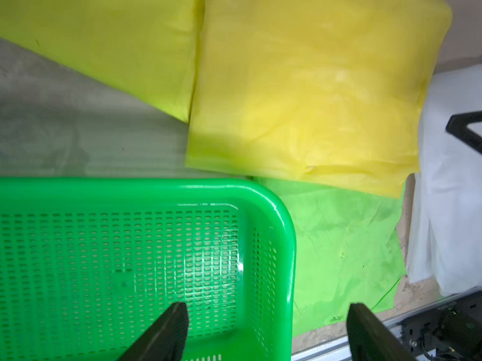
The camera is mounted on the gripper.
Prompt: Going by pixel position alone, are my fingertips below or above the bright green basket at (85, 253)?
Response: below

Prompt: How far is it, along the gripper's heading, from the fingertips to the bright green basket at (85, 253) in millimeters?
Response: 134

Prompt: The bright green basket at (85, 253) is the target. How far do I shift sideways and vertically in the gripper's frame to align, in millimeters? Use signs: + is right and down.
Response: -219, 87

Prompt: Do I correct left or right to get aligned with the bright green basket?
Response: left

